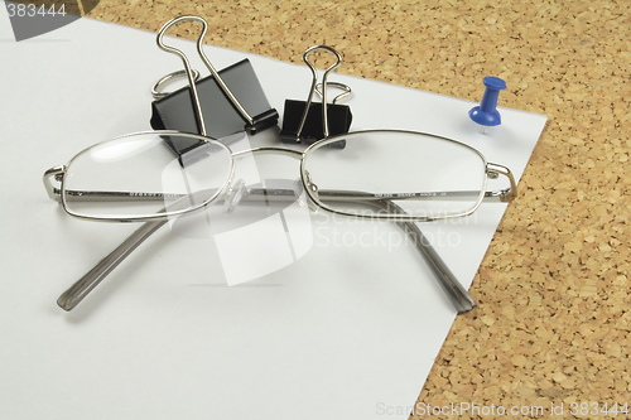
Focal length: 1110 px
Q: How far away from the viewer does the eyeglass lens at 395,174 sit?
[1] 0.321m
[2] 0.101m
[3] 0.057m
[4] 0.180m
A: 1
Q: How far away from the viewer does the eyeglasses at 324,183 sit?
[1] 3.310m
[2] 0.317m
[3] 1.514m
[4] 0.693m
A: 2
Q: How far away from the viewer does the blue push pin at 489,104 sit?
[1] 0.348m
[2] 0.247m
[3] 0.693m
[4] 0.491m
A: 1
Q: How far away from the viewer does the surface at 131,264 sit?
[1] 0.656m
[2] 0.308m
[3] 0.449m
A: 2
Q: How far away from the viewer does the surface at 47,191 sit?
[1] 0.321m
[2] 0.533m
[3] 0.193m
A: 1
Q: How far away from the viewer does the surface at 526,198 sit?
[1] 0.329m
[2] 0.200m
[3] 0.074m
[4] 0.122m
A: 1
